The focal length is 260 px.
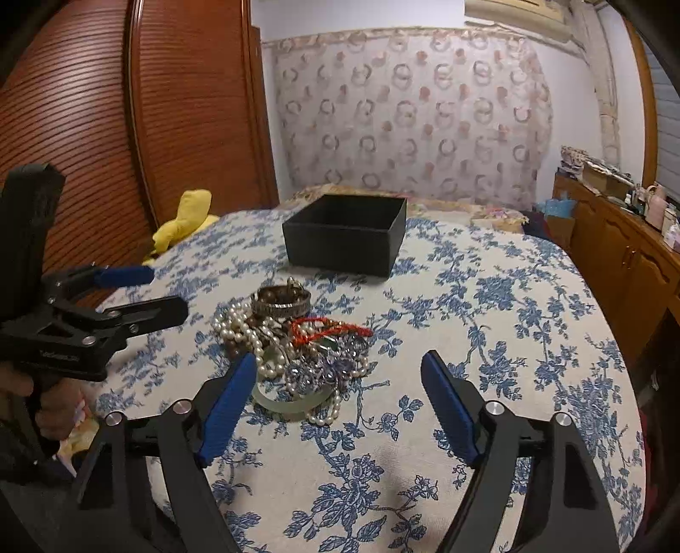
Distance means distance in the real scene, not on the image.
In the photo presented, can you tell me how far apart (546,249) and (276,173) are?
7.716 ft

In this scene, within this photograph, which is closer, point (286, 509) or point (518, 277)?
point (286, 509)

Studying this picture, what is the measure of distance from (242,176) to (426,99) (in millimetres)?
1503

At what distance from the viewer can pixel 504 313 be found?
0.727 feet

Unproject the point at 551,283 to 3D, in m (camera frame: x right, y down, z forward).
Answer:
(0.268, -0.004, 0.250)

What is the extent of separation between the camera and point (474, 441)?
0.061 meters

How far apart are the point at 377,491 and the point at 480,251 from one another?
0.321 meters

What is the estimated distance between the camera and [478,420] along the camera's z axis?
0.222ft

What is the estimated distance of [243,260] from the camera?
353 millimetres

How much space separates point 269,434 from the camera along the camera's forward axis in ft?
0.496

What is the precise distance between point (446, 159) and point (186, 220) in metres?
1.903

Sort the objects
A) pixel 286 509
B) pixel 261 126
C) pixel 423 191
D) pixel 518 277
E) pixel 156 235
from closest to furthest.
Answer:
1. pixel 286 509
2. pixel 518 277
3. pixel 156 235
4. pixel 261 126
5. pixel 423 191

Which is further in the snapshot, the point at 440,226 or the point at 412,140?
the point at 412,140

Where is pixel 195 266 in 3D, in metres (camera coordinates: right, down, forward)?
(-0.218, -0.031, 0.356)

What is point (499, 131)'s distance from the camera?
1.463 meters

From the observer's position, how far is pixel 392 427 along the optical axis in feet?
0.492

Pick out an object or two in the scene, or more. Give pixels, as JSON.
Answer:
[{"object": "wardrobe doors", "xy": [128, 106]}]

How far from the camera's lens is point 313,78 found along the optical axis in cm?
168.6
